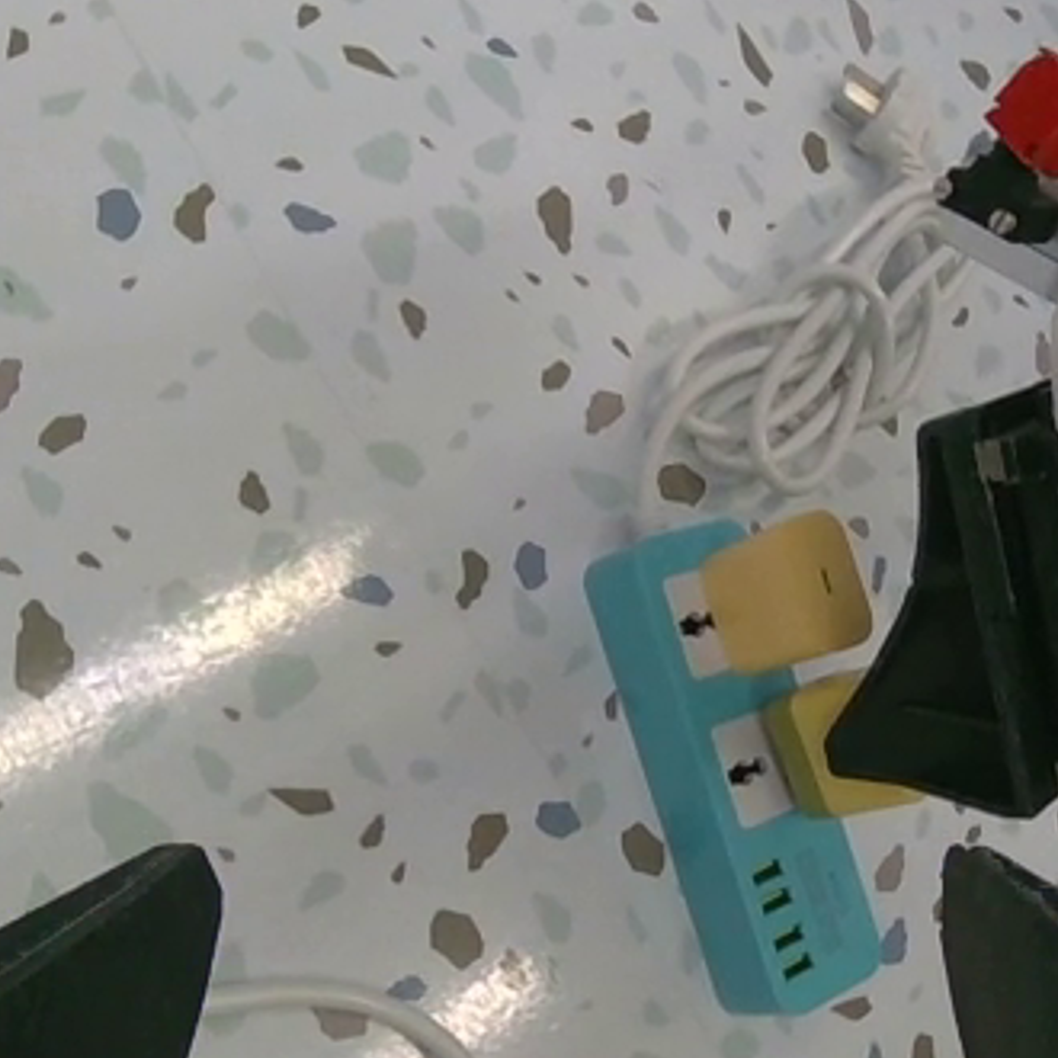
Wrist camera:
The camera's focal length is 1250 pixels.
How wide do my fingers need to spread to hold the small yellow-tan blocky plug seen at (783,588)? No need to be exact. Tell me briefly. Around 5 cm across.
